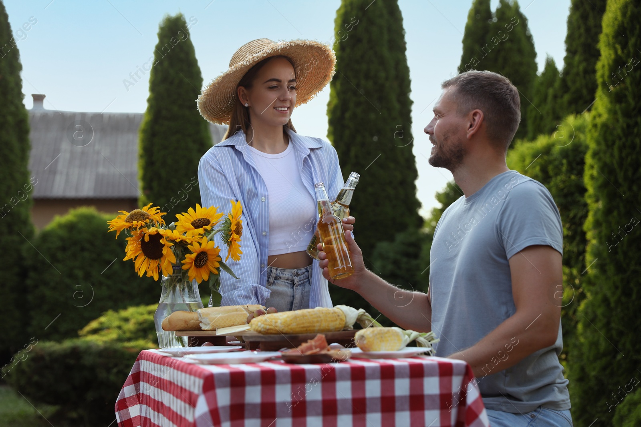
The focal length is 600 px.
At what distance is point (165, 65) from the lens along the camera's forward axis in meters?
9.84

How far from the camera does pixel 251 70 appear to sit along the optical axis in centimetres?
299

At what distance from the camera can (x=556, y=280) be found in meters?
1.88

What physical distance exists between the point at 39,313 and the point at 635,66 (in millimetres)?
8781

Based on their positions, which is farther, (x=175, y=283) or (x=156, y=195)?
(x=156, y=195)

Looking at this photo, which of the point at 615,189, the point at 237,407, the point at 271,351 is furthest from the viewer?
the point at 615,189

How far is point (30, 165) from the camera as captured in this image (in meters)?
17.2

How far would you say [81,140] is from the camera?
18516mm

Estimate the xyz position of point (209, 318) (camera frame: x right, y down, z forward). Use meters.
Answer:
(-0.35, 0.33, 1.88)

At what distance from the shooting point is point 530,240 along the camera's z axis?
1.92m

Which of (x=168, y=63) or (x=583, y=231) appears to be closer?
(x=583, y=231)

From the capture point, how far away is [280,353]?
151 cm

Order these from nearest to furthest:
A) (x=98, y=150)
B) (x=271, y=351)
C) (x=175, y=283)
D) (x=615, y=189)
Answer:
1. (x=271, y=351)
2. (x=175, y=283)
3. (x=615, y=189)
4. (x=98, y=150)

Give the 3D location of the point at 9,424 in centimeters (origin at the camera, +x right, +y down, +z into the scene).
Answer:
(-363, 246, 698)

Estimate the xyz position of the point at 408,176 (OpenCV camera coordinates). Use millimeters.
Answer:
(1455, -619, 9953)

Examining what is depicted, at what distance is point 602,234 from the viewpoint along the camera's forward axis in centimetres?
414

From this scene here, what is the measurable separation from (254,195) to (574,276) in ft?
11.7

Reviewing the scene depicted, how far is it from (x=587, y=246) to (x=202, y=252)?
325 centimetres

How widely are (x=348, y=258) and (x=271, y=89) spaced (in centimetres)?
104

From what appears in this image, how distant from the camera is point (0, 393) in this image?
28.9ft

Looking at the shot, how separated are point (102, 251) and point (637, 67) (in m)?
8.26

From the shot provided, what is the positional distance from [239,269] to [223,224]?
356 mm
